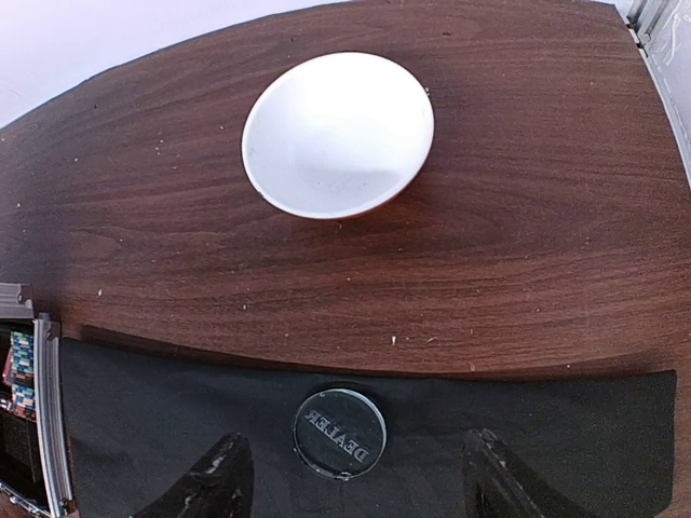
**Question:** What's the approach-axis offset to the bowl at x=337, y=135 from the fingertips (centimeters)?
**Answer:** That'd be 19.4 cm.

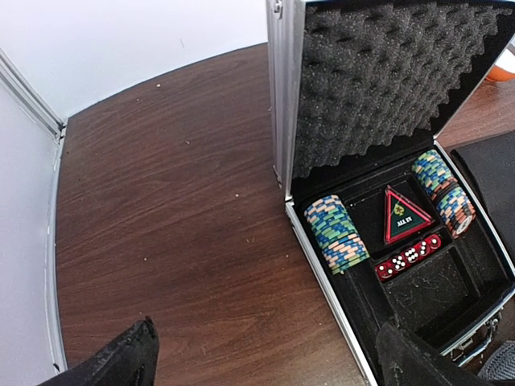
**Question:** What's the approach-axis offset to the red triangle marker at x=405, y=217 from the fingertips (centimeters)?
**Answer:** That'd be 17.5 cm.

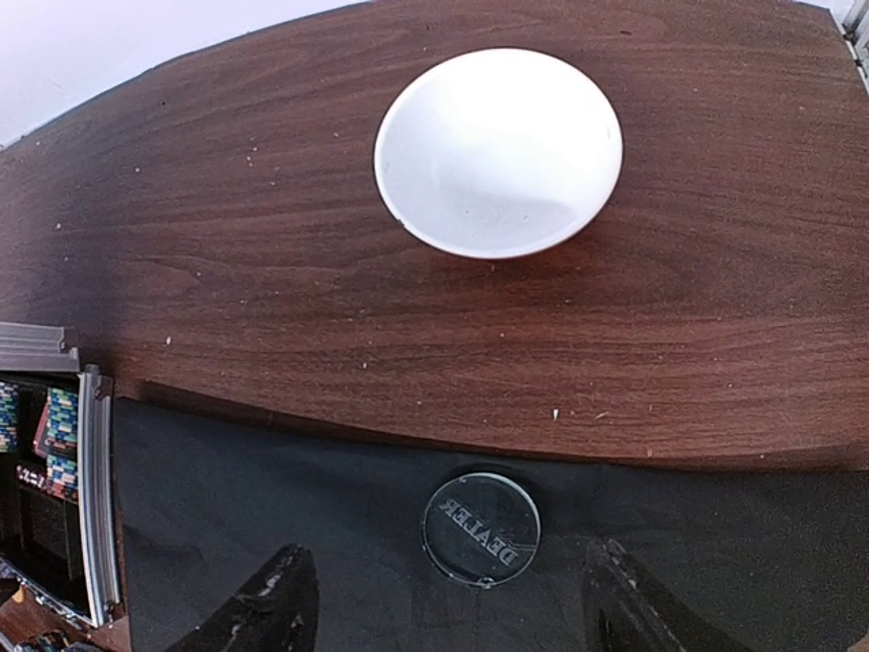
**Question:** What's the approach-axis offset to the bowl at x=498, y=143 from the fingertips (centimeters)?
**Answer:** That'd be 19.3 cm.

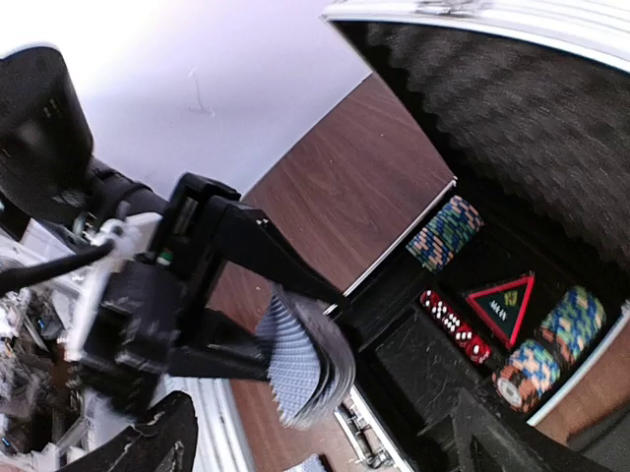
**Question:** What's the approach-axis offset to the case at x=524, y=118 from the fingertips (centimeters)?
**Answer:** That'd be 8.6 cm.

